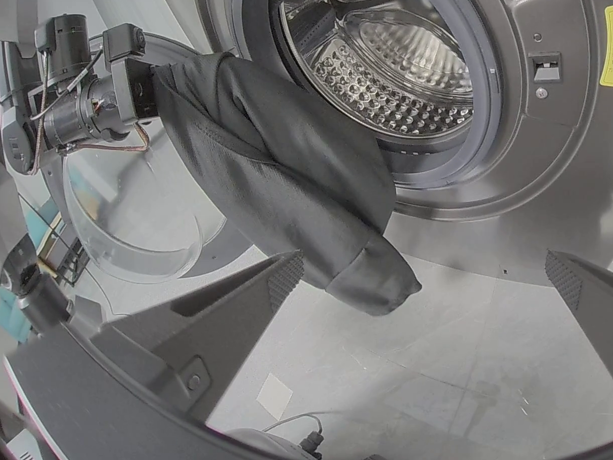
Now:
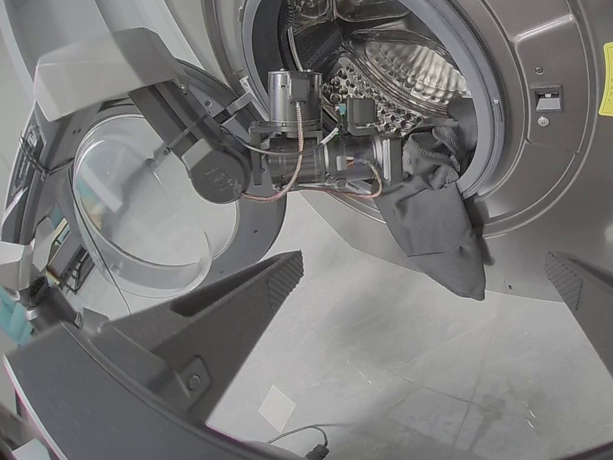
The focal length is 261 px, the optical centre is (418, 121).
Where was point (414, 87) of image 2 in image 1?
[409, 70]
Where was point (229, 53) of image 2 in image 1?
[219, 30]
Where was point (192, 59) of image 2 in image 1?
[181, 37]
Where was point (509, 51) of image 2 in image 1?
[506, 17]
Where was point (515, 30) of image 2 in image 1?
out of view
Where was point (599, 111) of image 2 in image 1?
[600, 81]
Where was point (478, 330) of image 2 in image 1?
[472, 315]
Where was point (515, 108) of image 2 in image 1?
[512, 79]
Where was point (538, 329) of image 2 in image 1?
[533, 315]
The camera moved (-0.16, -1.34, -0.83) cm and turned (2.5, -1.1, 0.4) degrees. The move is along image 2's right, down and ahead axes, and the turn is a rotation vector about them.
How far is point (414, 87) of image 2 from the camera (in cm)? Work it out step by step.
Same point in image 1: (409, 70)
Lens distortion: small
Corrected for the turn = (409, 70) rotated by (-2.5, 1.1, -0.4) degrees = (414, 82)
Disparity in y = 82 - 87 = -5 px, too small to triangulate
Estimated depth ≈ 59.1 cm
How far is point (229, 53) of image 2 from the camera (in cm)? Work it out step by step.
Same point in image 1: (219, 30)
Lens distortion: too large to triangulate
Estimated depth ≈ 31.2 cm
